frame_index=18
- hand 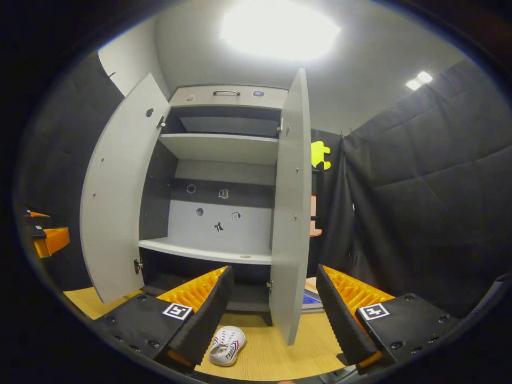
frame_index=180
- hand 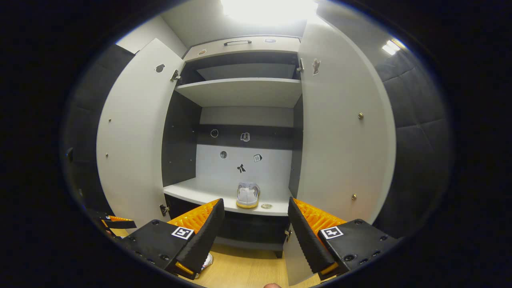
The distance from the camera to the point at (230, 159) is 24.0 in.
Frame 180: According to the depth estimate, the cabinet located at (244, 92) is 17.6 in from the camera.
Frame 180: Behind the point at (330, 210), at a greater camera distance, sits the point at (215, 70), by 13.0 in.
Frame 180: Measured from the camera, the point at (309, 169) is 10.4 in away.
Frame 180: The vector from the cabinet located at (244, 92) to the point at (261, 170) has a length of 15.7 in.
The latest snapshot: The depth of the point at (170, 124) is 15.7 in.
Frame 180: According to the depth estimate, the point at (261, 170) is 23.4 in from the camera.
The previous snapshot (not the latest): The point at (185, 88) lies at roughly 23.2 in from the camera.
